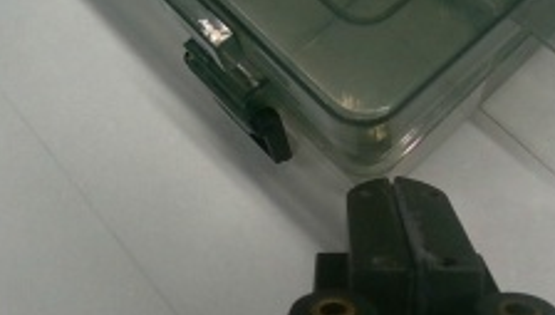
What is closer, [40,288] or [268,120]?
[268,120]

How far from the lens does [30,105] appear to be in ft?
0.556

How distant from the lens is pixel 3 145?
16.7cm

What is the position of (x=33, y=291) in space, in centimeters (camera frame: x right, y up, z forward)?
(-6.4, -3.6, 15.0)

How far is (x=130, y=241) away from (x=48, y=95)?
5.4cm

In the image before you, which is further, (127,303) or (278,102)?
(127,303)

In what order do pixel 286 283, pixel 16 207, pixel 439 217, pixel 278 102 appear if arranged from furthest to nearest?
pixel 16 207
pixel 286 283
pixel 278 102
pixel 439 217

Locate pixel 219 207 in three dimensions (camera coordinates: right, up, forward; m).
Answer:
(-0.015, -0.013, 0.145)

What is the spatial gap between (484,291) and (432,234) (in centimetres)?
1.3

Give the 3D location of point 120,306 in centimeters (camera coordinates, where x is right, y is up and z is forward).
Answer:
(-4.0, -3.9, 14.3)

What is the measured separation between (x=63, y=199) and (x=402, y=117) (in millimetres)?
105

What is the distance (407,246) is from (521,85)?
0.078 meters

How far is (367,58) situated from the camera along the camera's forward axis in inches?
3.73

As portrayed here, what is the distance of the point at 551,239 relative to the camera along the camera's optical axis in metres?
0.122

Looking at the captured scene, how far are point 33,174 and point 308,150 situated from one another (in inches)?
3.12

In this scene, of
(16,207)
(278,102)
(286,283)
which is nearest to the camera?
(278,102)

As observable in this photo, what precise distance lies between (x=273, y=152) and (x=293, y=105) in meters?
0.030

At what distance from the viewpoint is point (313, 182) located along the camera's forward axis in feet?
0.461

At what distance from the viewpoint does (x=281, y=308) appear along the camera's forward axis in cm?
13.2

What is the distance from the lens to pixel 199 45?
0.118 metres

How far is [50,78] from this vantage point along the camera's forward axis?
171 millimetres

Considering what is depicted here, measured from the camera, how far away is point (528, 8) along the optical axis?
0.311 ft
